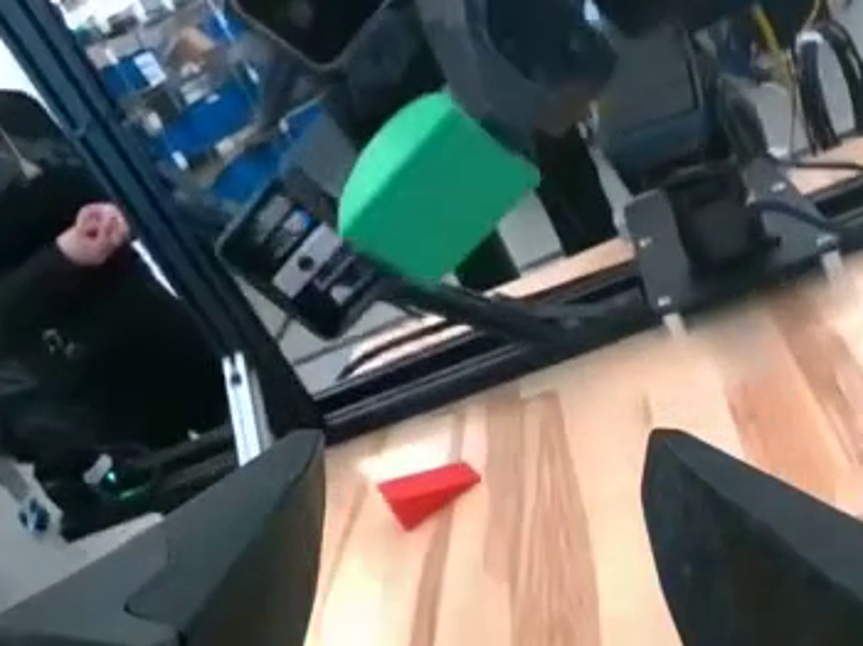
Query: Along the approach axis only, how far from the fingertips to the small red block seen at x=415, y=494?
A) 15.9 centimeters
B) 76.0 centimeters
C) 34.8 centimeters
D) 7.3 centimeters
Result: C
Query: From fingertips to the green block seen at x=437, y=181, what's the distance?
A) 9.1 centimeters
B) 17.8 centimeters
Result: A
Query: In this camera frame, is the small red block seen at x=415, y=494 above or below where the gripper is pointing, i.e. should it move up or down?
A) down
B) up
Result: A
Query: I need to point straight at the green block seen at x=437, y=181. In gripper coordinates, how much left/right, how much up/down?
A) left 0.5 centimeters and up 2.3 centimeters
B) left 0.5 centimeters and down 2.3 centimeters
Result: A
